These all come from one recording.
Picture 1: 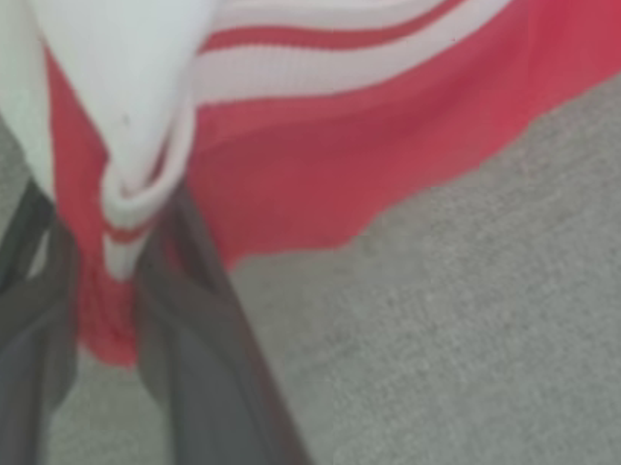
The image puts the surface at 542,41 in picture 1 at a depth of 143 mm.
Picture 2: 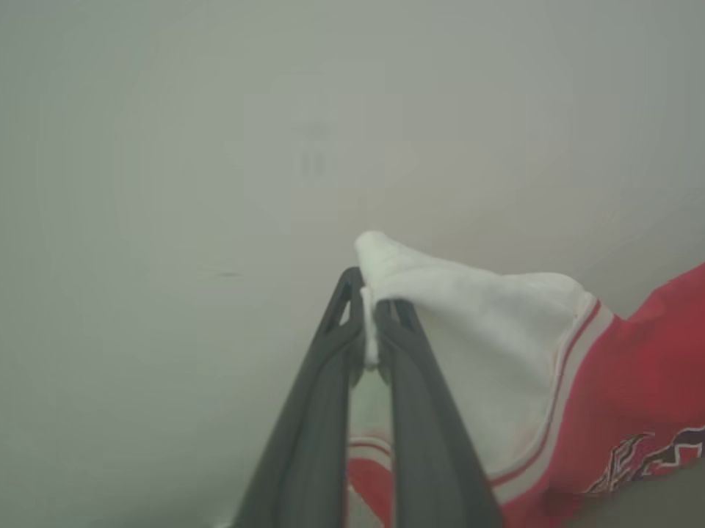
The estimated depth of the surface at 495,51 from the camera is 334 mm.
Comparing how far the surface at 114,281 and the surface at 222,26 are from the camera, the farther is the surface at 114,281.
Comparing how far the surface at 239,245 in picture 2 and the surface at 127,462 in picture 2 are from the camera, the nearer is the surface at 239,245 in picture 2.
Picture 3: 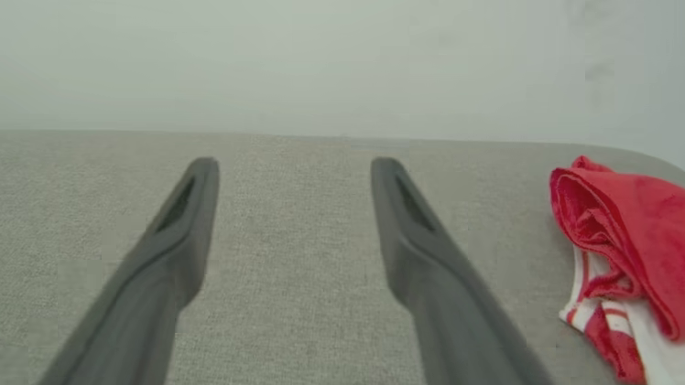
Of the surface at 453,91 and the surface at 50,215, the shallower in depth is the surface at 50,215.
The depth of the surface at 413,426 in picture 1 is 163 mm.
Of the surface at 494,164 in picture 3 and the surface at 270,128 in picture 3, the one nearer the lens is the surface at 494,164 in picture 3.
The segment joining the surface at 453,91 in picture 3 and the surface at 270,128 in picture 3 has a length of 282 mm.
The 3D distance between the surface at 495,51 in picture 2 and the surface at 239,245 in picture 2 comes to 325 mm.
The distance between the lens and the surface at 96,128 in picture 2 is 344 mm.
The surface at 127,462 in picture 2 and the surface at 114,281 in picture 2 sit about 245 mm from each other.
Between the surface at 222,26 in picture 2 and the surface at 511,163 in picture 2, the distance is 310 mm.
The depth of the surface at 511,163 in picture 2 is 368 mm.
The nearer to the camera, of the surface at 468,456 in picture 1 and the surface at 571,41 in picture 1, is the surface at 571,41 in picture 1.
